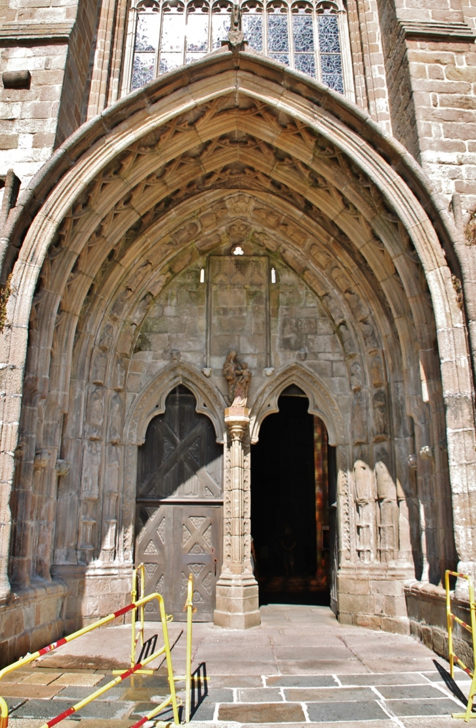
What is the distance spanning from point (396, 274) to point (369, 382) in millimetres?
1501

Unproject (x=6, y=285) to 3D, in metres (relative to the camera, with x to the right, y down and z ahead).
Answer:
(-2.28, -0.78, 5.91)

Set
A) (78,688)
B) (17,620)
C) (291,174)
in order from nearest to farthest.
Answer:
(78,688), (17,620), (291,174)

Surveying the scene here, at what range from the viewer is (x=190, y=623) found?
402 cm

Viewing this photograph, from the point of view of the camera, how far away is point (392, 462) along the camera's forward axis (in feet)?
24.3

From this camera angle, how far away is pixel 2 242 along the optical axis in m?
5.88

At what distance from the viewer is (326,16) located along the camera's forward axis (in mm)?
8828

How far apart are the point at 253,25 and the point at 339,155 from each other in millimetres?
3162

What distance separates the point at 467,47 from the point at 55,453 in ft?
21.8

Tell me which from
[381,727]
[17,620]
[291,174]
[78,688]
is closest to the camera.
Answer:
[381,727]

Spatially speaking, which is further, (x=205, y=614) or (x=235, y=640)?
(x=205, y=614)

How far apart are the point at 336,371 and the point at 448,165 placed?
9.90 feet

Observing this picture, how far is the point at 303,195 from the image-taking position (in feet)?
25.8

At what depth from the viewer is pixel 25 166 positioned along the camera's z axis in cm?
646

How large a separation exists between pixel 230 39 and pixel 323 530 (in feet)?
30.4

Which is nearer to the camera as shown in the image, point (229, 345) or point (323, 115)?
point (323, 115)

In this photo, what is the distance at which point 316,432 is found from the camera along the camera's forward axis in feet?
41.9

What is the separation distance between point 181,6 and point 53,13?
2.45 metres

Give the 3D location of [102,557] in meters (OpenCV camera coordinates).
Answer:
(-1.65, 2.35, 7.30)

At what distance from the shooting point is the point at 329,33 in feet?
28.7

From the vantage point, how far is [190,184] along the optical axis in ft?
26.8

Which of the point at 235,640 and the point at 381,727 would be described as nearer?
the point at 381,727

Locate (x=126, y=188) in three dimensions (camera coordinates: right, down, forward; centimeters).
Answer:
(-133, -210, 720)
